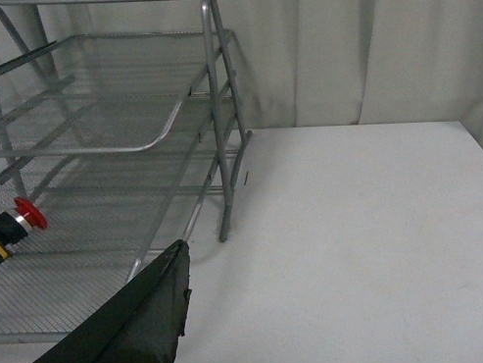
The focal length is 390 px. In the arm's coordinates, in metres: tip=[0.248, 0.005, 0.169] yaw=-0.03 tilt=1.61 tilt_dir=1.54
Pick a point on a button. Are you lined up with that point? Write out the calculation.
Button: at (16, 223)
Going straight down, the gripper lands: below the picture
Error right in the picture ~ -0.267 m
Error up in the picture ~ 0.200 m
Picture right, in the arm's axes = (cos(yaw), sin(yaw)) = (cos(-0.03), sin(-0.03)) = (1.000, -0.030)
Picture up, in the arm's axes = (-sin(yaw), cos(yaw)) = (0.030, 1.000)
Move = error right * picture right + error up * picture up = -0.267 * (1.000, -0.030) + 0.200 * (0.030, 1.000) = (-0.261, 0.208) m
Goal = tip + move = (0.248, 0.005) + (-0.261, 0.208) = (-0.013, 0.213) m
Length of the move = sqrt((-0.261)**2 + 0.208**2) = 0.334 m
Lined up (within 0.02 m)? 0.334 >= 0.02, so no
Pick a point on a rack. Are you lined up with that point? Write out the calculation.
Rack: at (215, 110)
Going straight down, the gripper lands: below the picture
Error right in the picture ~ -0.118 m
Error up in the picture ~ 0.376 m
Picture right, in the arm's axes = (cos(yaw), sin(yaw)) = (cos(-0.03), sin(-0.03)) = (1.000, -0.030)
Picture up, in the arm's axes = (-sin(yaw), cos(yaw)) = (0.030, 1.000)
Move = error right * picture right + error up * picture up = -0.118 * (1.000, -0.030) + 0.376 * (0.030, 1.000) = (-0.107, 0.380) m
Goal = tip + move = (0.248, 0.005) + (-0.107, 0.380) = (0.141, 0.385) m
Length of the move = sqrt((-0.107)**2 + 0.380**2) = 0.395 m
Lined up (within 0.02 m)? 0.395 >= 0.02, so no
